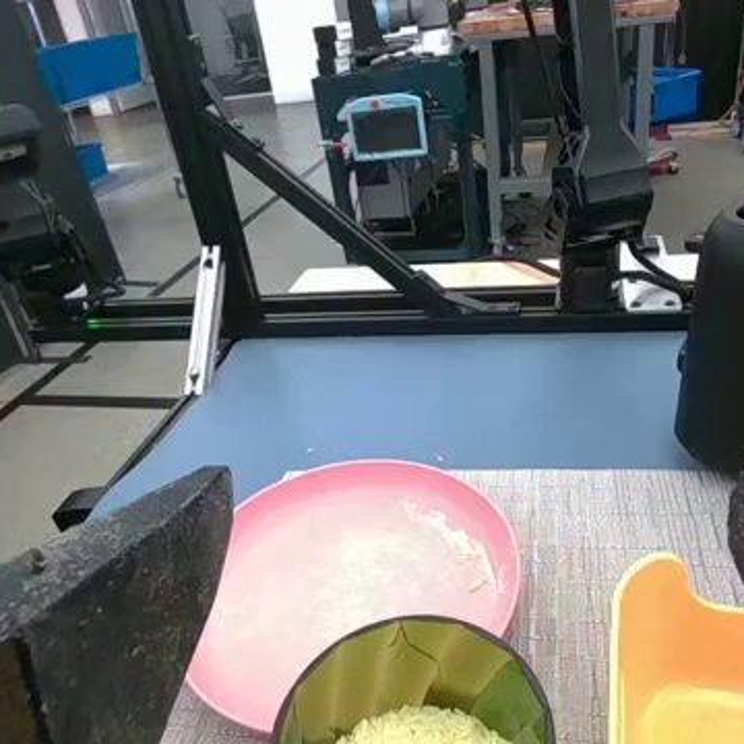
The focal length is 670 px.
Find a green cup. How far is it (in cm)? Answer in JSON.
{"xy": [422, 660], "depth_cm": 24.4}
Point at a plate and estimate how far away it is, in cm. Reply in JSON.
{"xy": [373, 540], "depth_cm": 41.8}
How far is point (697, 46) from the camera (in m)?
3.274
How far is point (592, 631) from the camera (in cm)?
35.1
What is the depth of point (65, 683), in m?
0.065
